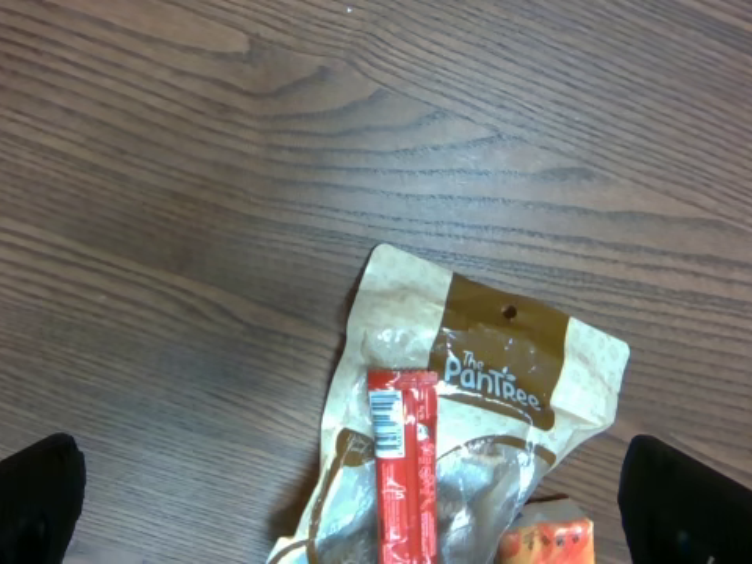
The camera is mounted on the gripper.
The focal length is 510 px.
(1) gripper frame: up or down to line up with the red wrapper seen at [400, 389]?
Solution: Down.
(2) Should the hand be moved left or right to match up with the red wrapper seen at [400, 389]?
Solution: Right.
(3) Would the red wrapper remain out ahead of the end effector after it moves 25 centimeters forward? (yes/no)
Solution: No.
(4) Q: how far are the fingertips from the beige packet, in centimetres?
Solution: 18.8 centimeters.
